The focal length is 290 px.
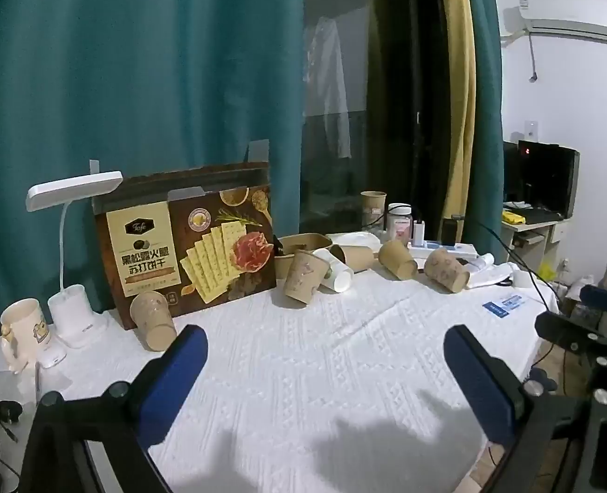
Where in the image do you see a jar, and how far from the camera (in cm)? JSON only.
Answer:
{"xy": [398, 223], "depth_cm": 76.8}

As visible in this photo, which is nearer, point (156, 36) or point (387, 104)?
point (156, 36)

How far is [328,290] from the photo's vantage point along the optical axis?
59.1cm

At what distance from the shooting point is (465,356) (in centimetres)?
8.6

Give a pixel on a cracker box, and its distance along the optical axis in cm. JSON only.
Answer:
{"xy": [196, 249], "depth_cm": 48.9}

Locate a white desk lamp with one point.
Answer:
(73, 317)

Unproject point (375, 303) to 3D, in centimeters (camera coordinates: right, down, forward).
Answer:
(13.6, 11.0, 53.1)

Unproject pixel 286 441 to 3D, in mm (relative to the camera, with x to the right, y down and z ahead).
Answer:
(-22, 214, 262)

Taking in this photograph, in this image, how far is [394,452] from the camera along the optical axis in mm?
237

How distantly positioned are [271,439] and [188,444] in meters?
0.097

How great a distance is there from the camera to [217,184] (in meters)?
0.483

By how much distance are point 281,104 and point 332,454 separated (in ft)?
2.047

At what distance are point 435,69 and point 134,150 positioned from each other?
1230 mm

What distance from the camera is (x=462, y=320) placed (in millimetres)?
445

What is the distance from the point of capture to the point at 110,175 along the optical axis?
0.333m

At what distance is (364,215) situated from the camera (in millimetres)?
816

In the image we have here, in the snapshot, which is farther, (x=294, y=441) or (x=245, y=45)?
(x=245, y=45)

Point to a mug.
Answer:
(23,330)

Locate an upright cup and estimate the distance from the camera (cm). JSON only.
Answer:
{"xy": [373, 207], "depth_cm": 79.3}

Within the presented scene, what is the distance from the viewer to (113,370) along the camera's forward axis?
0.340m

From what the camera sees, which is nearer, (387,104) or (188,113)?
(188,113)

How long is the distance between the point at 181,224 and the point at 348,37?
1.452m

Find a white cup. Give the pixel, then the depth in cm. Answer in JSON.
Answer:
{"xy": [337, 272], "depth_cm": 55.9}
